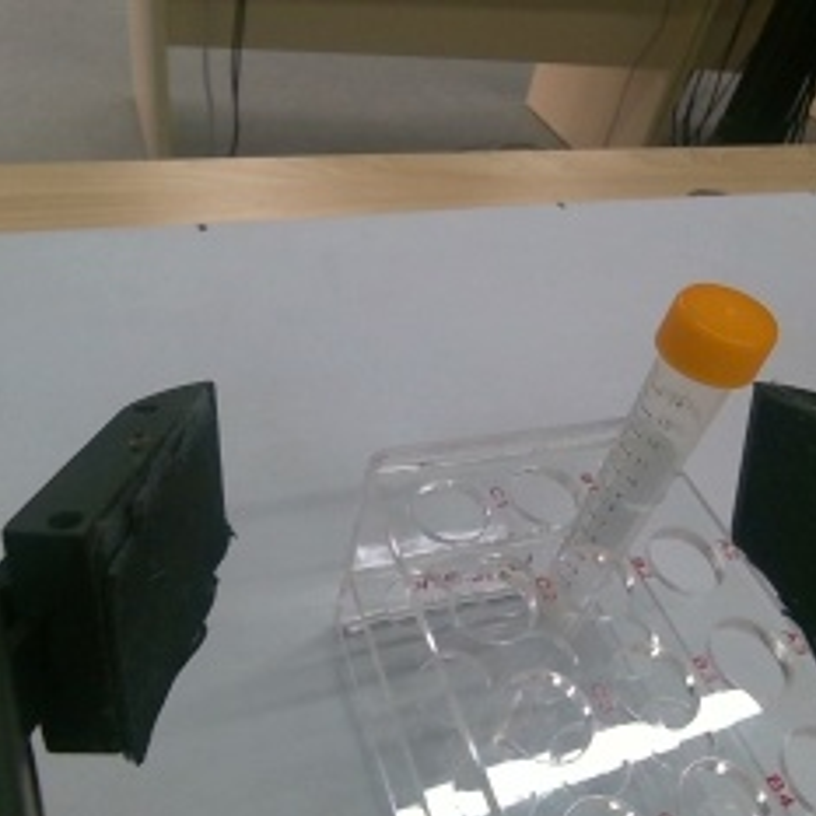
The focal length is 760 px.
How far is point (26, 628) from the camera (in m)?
0.065
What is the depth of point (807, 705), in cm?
14.9
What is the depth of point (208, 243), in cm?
34.6
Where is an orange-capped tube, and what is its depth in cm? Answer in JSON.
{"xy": [719, 327], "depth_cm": 14.4}
